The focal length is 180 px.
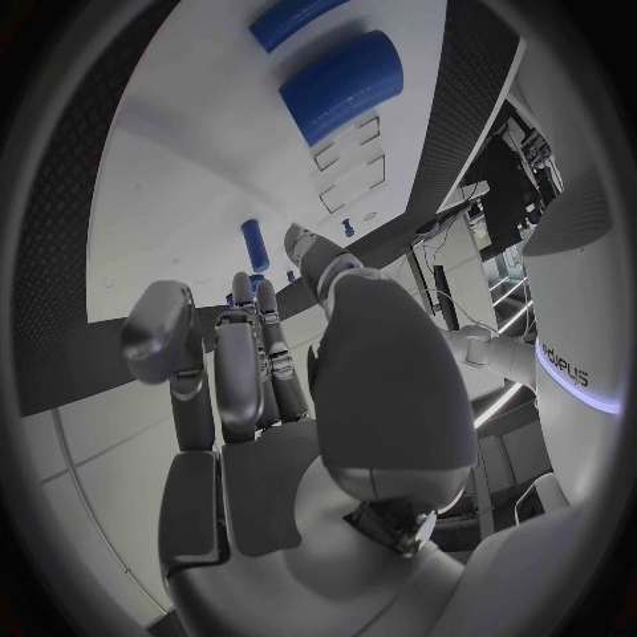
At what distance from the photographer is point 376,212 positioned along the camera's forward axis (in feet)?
0.86

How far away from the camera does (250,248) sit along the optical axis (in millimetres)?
160

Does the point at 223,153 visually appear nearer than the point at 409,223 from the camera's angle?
Yes

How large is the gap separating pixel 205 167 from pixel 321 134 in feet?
0.24

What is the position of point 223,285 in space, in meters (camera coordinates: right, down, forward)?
(-0.142, -0.041, 0.264)

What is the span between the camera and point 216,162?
8.9 cm

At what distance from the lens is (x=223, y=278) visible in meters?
0.24

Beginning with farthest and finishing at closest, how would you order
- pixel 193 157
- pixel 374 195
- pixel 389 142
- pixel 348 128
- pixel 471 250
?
1. pixel 471 250
2. pixel 374 195
3. pixel 389 142
4. pixel 348 128
5. pixel 193 157

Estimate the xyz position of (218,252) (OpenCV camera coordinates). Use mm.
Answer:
(-108, -59, 183)

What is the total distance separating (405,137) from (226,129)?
0.518 ft

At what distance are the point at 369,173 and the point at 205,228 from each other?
0.563 feet

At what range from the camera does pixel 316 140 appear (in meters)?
0.08

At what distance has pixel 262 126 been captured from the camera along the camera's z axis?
81 millimetres

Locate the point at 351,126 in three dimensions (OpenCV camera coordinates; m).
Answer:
(0.027, -0.109, 0.099)

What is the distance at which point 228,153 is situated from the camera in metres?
0.09

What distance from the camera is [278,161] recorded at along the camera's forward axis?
4.40 inches

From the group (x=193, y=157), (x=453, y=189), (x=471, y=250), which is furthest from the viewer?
(x=471, y=250)

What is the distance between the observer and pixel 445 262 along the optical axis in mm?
1072

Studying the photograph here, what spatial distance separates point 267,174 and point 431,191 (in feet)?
1.11

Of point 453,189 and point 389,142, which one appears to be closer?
point 389,142

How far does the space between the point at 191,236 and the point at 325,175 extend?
0.432 ft

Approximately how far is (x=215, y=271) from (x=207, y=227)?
85mm

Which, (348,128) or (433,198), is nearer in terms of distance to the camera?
(348,128)
